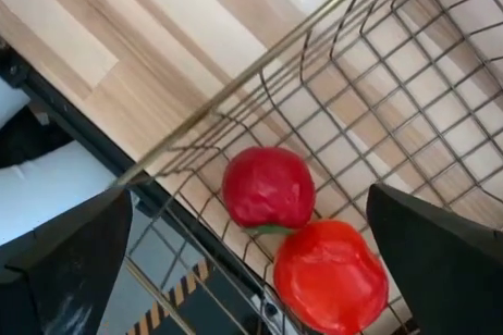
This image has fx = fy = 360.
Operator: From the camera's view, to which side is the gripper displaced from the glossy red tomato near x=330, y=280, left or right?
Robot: Left
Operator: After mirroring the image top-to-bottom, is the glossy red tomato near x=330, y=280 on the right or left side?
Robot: Right
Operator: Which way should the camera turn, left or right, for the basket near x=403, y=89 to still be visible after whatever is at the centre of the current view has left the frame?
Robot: Right
